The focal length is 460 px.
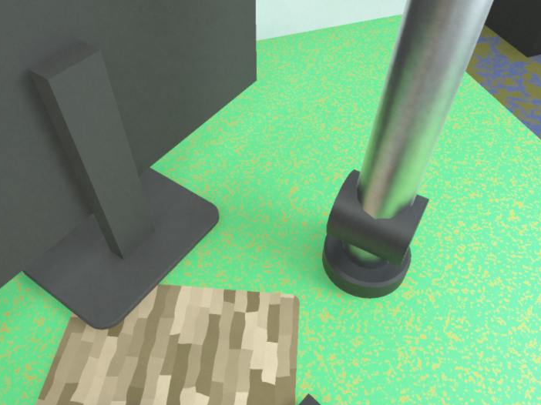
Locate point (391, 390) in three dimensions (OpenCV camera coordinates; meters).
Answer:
(0.129, 0.202, 0.494)

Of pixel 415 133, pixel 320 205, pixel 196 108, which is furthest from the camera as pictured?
pixel 320 205

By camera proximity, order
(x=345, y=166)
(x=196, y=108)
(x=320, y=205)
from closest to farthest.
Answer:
(x=196, y=108) < (x=320, y=205) < (x=345, y=166)

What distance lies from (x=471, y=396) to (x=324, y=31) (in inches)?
29.41

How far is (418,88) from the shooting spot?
37.7cm

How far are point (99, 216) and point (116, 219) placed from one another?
0.73 inches

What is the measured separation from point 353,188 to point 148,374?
30.0 centimetres

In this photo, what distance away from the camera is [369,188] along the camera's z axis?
0.468 m

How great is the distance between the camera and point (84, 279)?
22.22 inches

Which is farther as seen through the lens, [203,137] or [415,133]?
[203,137]

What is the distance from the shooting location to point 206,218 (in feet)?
2.057

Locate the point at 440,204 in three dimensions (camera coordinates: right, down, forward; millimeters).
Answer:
(247, 3, 662)

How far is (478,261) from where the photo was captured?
0.600m

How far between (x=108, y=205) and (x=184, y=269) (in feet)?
0.437

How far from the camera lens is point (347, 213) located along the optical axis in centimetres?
49.5

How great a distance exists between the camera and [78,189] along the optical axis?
19.62 inches

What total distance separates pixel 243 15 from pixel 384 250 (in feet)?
1.163

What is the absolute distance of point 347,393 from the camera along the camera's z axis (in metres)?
0.492

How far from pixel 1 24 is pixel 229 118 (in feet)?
1.477

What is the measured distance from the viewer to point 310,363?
1.682 ft

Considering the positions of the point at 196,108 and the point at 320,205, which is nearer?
the point at 196,108

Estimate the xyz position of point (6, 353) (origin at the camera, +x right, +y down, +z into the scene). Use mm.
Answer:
(-293, 168, 517)
